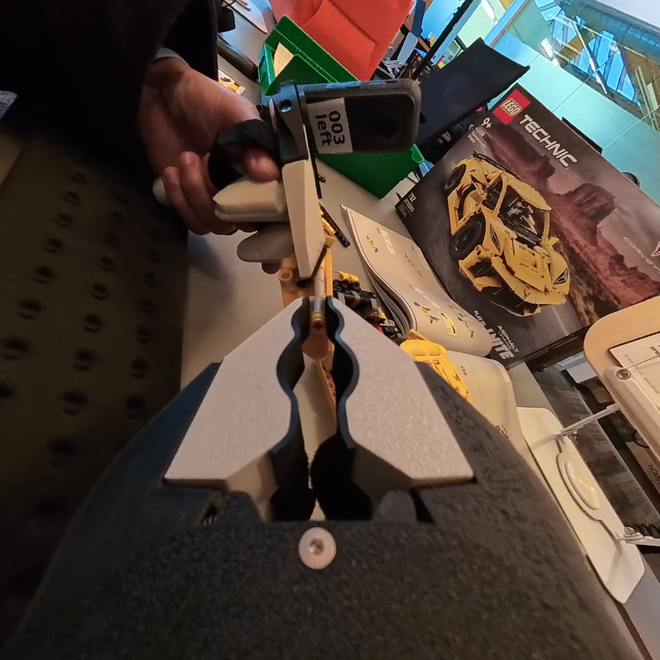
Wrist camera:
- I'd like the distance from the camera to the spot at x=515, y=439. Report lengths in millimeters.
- Looks like 402 millimeters.
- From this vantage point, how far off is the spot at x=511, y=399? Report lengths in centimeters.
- 42 centimeters or so.
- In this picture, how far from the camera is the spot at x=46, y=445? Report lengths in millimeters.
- The spot at x=46, y=445 sits about 118 millimeters away.
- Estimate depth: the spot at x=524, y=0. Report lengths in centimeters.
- It's 441 centimeters away.
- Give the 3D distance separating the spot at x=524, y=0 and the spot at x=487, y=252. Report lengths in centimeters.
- About 636 centimeters, straight-line.
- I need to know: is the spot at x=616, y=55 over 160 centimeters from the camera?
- Yes.
